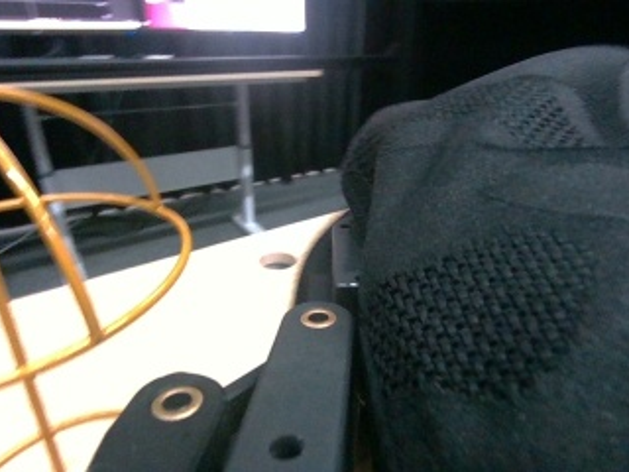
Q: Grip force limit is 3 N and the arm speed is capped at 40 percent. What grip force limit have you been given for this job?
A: 3 N
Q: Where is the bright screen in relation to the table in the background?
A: Above the table
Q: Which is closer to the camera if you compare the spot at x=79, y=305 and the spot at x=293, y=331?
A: The spot at x=293, y=331
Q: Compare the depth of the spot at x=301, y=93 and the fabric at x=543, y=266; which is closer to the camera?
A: The fabric at x=543, y=266
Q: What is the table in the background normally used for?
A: It is normally used for holding things up at a convenient height.
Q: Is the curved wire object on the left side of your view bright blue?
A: No, the curved wire object is orange-yellow.
